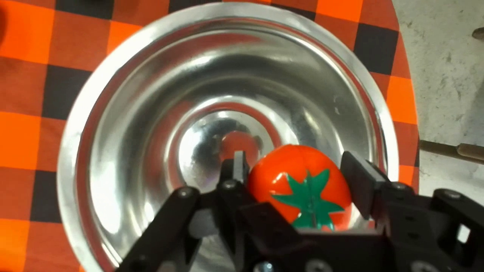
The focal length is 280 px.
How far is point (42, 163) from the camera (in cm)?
21.0
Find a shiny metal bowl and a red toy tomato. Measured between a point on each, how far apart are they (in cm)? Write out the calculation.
Shiny metal bowl: pixel (71, 143), depth ≈ 14.7 cm
Red toy tomato: pixel (298, 162), depth ≈ 14.6 cm
Gap across the image ≈ 12.1 cm
Depth gap = 14.7 − 14.6 = 0.1 cm
Straight-line distance = √(gap across the image² + depth gap²) = √(12.1² + 0.1²) = 12.1 cm
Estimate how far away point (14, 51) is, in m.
0.200
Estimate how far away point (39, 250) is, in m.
0.215
